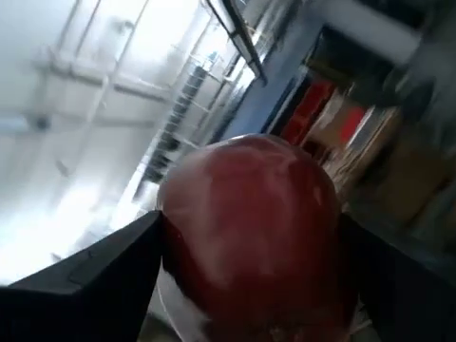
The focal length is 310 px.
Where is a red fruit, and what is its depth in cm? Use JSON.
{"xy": [254, 262], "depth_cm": 8.4}
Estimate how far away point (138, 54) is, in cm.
272.7
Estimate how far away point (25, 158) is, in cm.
221.7
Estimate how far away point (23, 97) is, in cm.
197.1
